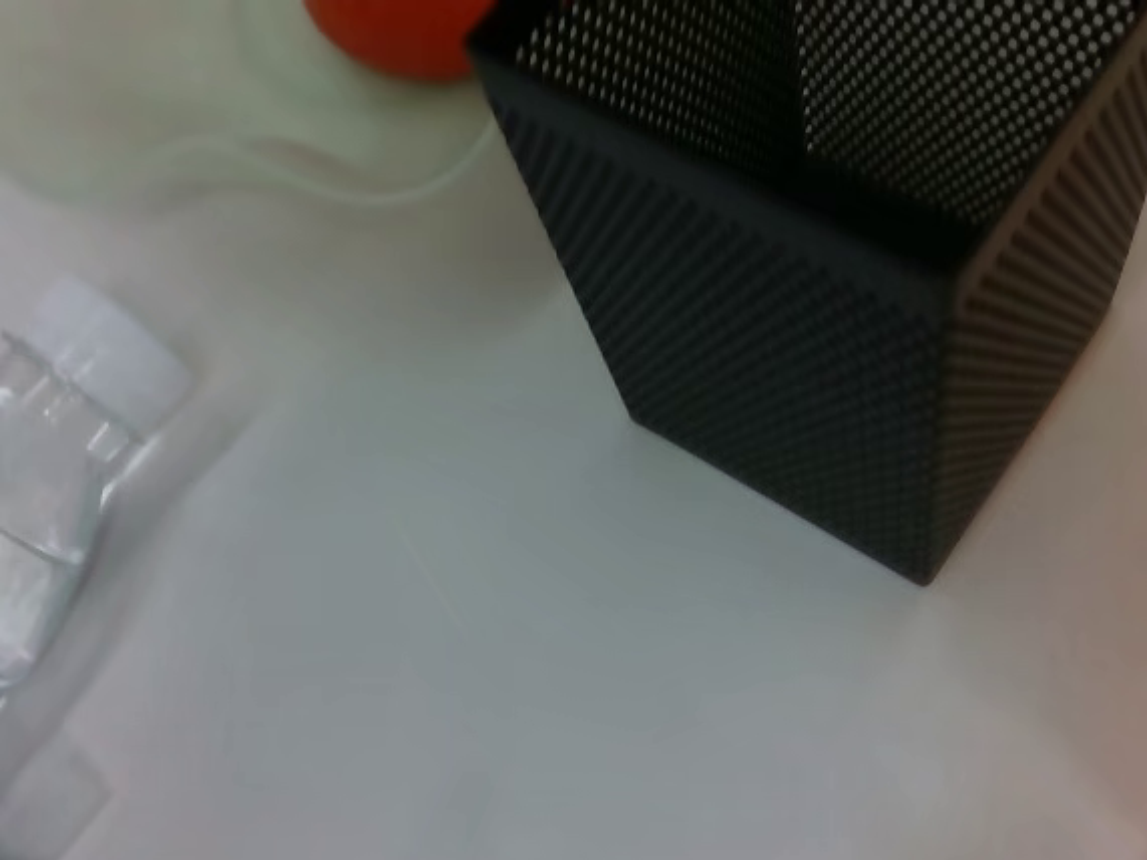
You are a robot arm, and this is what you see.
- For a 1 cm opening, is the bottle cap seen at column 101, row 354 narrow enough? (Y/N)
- N
